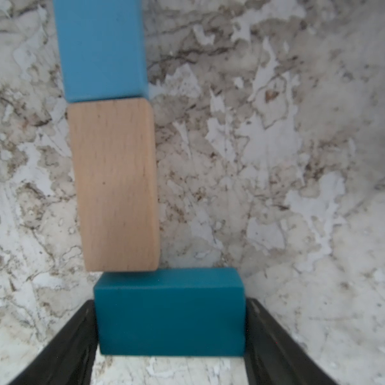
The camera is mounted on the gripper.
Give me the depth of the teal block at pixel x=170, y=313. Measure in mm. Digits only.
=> 83
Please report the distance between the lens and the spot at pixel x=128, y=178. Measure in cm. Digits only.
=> 7.6
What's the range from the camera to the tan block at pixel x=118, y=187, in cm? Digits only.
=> 7.6
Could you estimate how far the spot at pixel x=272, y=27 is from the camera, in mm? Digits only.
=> 85
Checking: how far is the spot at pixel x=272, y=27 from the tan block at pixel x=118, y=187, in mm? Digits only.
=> 80
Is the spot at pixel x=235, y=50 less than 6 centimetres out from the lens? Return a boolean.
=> False
